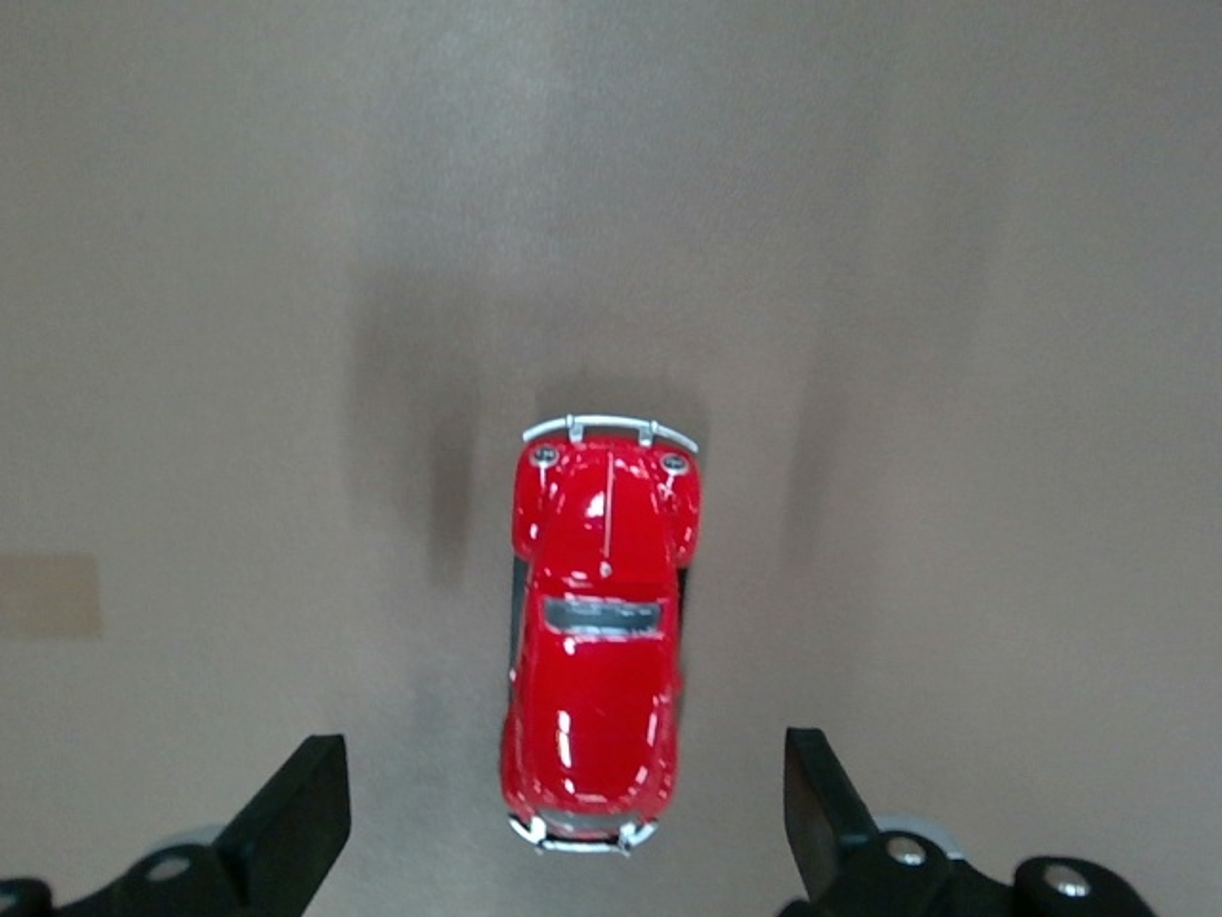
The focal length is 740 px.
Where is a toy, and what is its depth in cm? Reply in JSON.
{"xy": [596, 640], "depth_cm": 16.0}
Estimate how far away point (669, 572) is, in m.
0.16
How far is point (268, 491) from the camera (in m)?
0.19
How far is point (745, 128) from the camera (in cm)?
17.9
